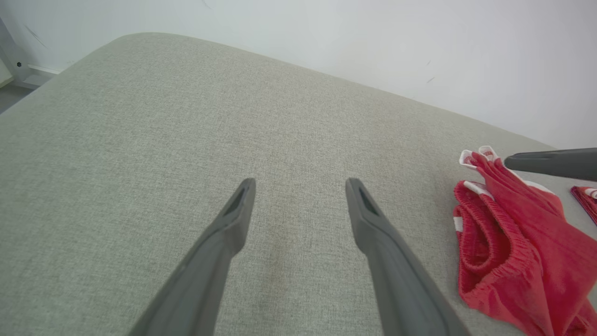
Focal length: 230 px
> When you look at this picture and think about how far things are from the camera, which would you say is nearer, point <407, 199> or the garment located at <512, 242>?
garment located at <512, 242>
> What distance separates point <144, 132> from the camera, in centimeters? Leave out the unit.
21.9
> Judging by depth only, is point <170, 20> nearer to the viewer than point <257, 140>? Write 1 for yes and 0 for no.
0
> Which lies at a shorter distance from the camera: point <527, 37> or point <496, 213>?
point <496, 213>
